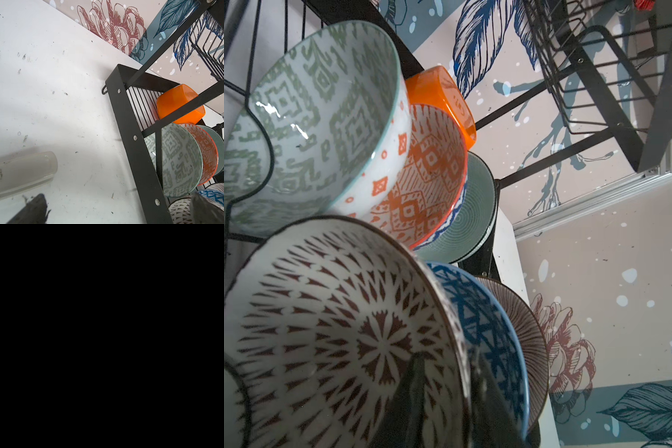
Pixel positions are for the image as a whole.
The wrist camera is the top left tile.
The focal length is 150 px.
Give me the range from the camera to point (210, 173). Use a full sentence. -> Seen from the camera, point (210, 173) lies at a depth of 10.0 in.
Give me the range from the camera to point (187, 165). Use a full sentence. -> Seen from the camera, point (187, 165) lies at a depth of 9.8 in.
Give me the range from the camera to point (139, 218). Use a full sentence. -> Seen from the camera, point (139, 218) lies at a depth of 10.0 in.
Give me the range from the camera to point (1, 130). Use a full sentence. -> Seen from the camera, point (1, 130) lies at a depth of 8.3 in.
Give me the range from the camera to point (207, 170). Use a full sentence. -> Seen from the camera, point (207, 170) lies at a depth of 9.9 in.
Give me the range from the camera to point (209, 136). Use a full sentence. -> Seen from the camera, point (209, 136) lies at a depth of 10.8 in.
